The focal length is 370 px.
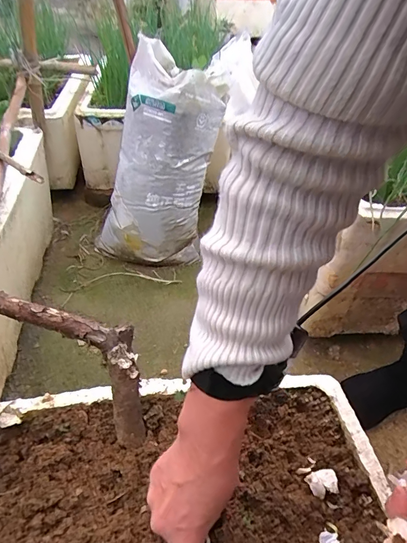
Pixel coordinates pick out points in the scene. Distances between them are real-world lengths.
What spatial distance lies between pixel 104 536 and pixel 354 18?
0.427m

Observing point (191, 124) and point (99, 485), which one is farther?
point (191, 124)

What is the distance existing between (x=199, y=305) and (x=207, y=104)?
2.041 ft

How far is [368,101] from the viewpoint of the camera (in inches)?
7.39

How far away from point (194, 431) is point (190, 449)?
1.7 centimetres

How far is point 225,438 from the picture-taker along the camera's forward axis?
0.935ft

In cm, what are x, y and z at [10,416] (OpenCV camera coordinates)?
(-22.0, 16.5, 42.4)

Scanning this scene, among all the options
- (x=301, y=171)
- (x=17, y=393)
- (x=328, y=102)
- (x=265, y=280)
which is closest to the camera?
(x=328, y=102)

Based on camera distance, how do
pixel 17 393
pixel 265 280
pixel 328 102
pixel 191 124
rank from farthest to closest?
pixel 191 124, pixel 17 393, pixel 265 280, pixel 328 102

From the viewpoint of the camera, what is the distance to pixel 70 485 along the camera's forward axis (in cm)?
37.6

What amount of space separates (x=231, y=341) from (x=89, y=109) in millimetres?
939

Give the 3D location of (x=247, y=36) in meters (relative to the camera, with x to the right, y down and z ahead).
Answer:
(0.130, -0.697, 1.107)

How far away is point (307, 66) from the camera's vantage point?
0.191m

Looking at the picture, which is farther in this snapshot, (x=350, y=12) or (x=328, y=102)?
(x=328, y=102)

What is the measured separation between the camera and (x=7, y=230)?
589 millimetres

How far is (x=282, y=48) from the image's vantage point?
0.198 m

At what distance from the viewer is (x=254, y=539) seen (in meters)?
0.353

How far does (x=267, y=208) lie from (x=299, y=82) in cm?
7.2

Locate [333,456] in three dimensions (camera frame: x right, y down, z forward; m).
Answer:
(0.147, 0.209, 0.422)

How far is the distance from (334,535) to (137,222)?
0.675 metres

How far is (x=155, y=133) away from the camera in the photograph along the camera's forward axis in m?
0.784

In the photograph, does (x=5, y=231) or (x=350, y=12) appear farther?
(x=5, y=231)

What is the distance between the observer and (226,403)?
0.924 feet
